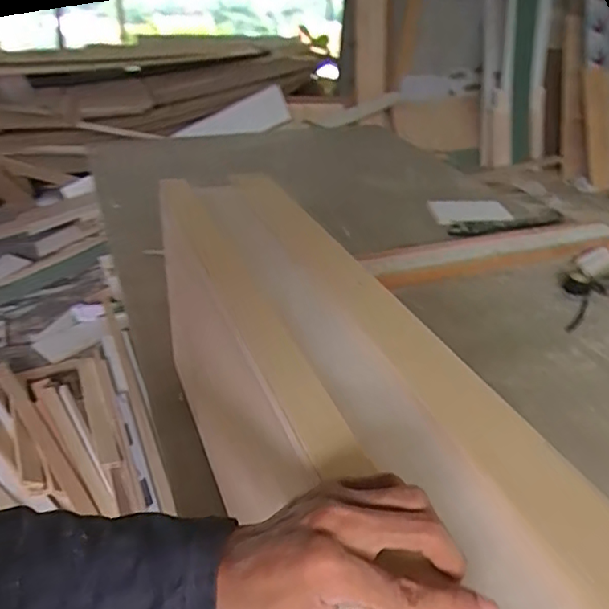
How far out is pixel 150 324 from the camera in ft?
4.350

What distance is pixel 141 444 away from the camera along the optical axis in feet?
5.649

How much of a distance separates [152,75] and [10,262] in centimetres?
103.6

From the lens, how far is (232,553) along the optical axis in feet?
1.047

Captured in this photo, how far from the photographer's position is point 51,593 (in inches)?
12.42

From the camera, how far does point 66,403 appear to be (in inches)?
72.04

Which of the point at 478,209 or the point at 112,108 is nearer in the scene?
the point at 478,209

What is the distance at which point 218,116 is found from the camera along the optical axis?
8.571 feet

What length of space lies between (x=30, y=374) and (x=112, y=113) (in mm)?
1276

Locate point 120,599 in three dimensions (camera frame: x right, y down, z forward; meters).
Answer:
(-0.104, 0.167, 0.318)

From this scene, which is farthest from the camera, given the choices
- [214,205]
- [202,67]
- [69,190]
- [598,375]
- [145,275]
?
[69,190]

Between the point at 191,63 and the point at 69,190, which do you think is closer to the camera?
the point at 191,63

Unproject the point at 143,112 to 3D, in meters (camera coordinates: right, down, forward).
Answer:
(-0.756, -0.903, 2.641)

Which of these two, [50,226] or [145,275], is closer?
[145,275]

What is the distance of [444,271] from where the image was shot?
1.284 meters

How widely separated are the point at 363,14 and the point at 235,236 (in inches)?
89.66

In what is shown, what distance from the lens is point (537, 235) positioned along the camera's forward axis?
1404 millimetres

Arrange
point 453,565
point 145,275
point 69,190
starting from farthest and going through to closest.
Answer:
point 69,190
point 145,275
point 453,565

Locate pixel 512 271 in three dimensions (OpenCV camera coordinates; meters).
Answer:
(0.472, -0.076, 1.279)

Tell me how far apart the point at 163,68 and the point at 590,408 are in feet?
7.005

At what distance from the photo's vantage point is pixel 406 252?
4.340 ft

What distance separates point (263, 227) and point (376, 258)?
53.4 centimetres

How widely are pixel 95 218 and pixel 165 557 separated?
8.164 ft
